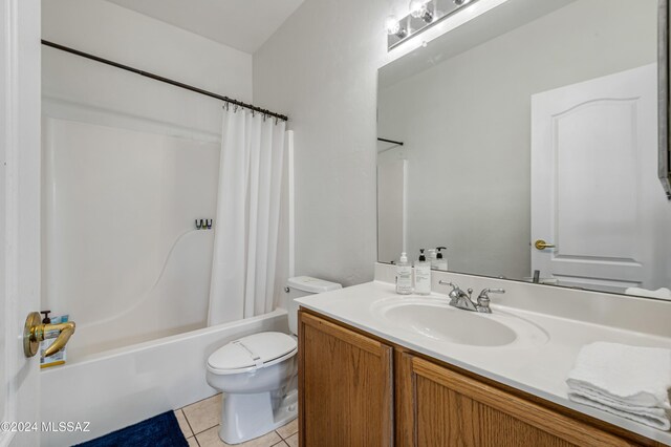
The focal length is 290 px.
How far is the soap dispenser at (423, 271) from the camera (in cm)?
121.1
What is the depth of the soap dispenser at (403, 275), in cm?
122.8
